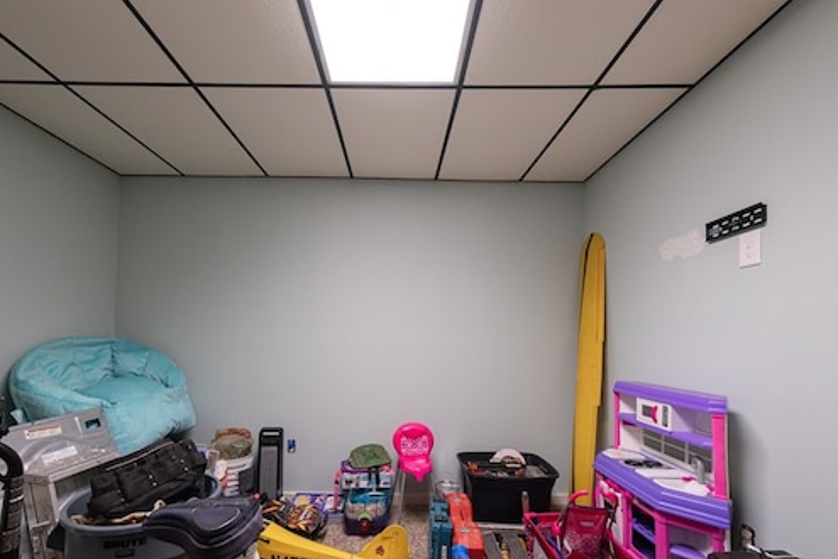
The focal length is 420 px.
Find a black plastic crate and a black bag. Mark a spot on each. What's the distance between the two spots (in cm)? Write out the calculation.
Black plastic crate: pixel (505, 487), depth ≈ 204.9 cm
Black bag: pixel (148, 480), depth ≈ 165.3 cm
Gap in the image plane ≈ 152.8 cm
Depth gap = 204.9 − 165.3 = 39.6 cm
Distance = √(gap in the image plane² + depth gap²) = √(152.8² + 39.6²) = 157.8 cm
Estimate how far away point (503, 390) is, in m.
2.375
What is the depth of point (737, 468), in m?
1.387
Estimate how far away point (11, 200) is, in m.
1.798
